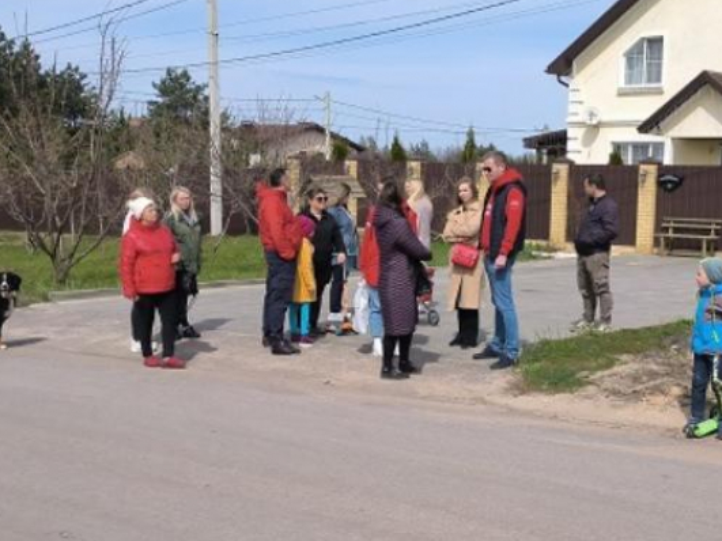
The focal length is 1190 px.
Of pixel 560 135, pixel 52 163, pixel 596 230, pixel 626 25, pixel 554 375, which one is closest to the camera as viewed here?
pixel 554 375

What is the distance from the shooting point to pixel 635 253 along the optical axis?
2809 cm

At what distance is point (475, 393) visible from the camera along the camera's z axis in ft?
34.5

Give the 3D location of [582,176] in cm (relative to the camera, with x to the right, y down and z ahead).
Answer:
(549, -234, 2953)

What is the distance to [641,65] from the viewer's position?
116 ft

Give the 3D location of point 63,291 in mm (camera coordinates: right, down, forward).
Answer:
(-4541, 328, 18413)

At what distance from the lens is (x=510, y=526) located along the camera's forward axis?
20.8 feet

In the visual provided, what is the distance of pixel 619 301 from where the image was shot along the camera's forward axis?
1744 cm

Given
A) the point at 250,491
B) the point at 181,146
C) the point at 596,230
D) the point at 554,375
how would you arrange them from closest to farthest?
1. the point at 250,491
2. the point at 554,375
3. the point at 596,230
4. the point at 181,146

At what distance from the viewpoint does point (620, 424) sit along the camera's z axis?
9.38m

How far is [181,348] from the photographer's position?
43.1 ft

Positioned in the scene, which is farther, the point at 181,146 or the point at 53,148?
the point at 181,146

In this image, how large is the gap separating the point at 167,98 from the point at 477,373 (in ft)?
210

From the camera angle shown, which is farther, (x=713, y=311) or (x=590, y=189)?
(x=590, y=189)

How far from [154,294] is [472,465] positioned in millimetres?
5053

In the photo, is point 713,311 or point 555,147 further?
point 555,147

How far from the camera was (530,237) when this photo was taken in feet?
99.8

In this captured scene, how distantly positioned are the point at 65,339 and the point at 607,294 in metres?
6.33

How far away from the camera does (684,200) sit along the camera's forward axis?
27.3 meters

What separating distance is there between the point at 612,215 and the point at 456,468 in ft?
18.5

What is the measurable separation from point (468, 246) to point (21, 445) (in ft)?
16.8

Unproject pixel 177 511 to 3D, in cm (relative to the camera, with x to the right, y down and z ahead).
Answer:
(-102, 134, 663)

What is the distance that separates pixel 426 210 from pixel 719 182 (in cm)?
1475
